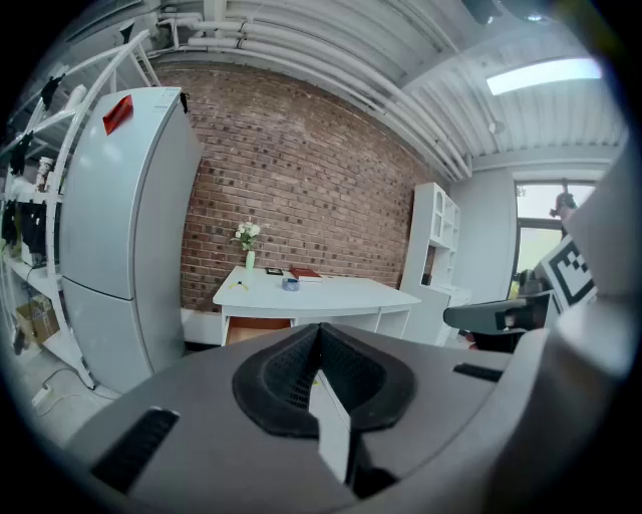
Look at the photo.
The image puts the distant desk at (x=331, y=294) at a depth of 797 mm.
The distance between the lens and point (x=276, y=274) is 972 mm.
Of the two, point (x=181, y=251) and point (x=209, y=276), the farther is point (x=209, y=276).
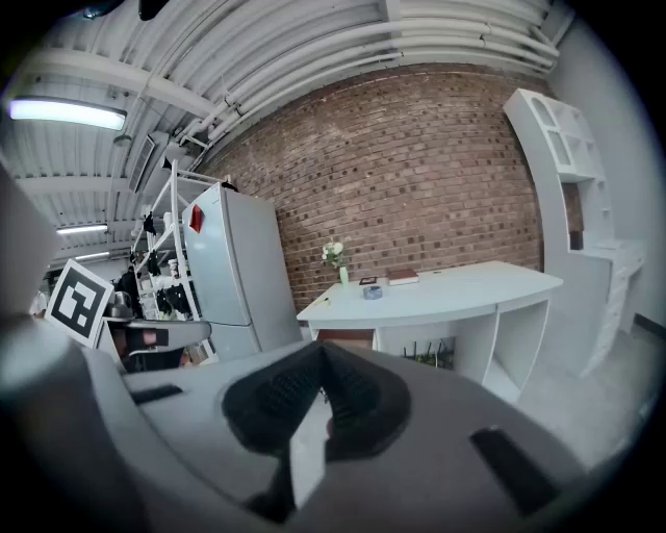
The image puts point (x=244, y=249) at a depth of 864 mm.
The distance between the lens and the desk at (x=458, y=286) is 597 mm.
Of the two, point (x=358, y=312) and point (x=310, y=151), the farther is point (x=310, y=151).
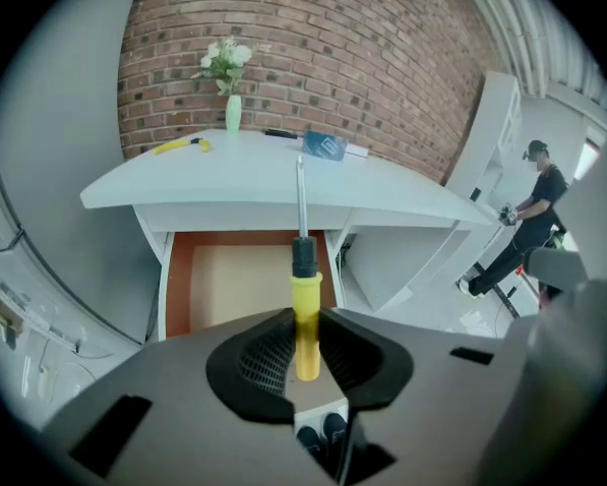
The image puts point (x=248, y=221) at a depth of 199 mm.
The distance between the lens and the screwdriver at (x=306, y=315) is 102 mm.
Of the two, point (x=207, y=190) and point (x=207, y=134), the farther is point (x=207, y=134).
